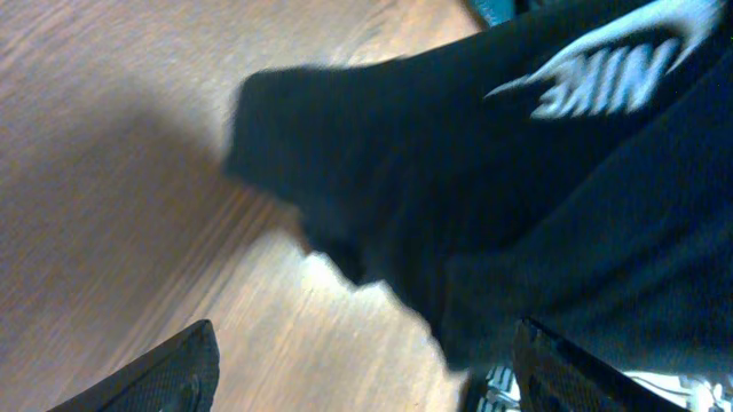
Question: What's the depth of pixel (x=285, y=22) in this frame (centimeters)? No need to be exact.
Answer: about 33 centimeters

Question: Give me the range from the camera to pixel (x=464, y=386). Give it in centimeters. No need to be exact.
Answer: about 44 centimeters

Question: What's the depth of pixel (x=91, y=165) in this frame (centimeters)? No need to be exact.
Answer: about 23 centimeters

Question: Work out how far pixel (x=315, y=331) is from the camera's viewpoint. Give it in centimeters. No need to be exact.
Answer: about 32 centimeters

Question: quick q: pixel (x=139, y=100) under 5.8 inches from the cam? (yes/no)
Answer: no

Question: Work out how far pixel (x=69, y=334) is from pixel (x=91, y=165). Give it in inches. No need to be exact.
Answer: about 4 inches

